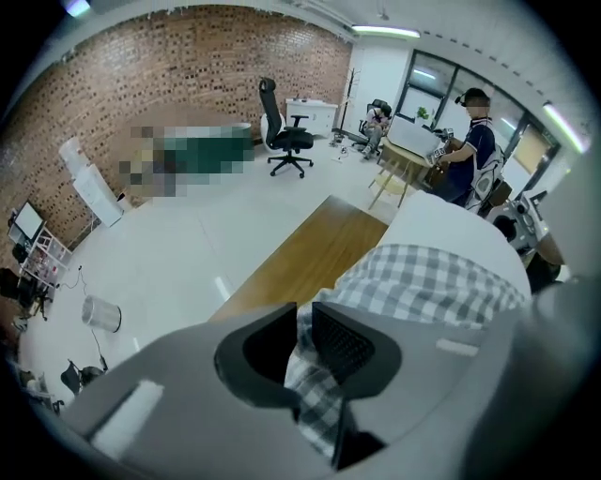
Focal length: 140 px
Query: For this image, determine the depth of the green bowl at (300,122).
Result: not in this picture
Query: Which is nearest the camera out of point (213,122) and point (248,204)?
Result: point (248,204)
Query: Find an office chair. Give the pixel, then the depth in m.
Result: (286,136), 1.51 m
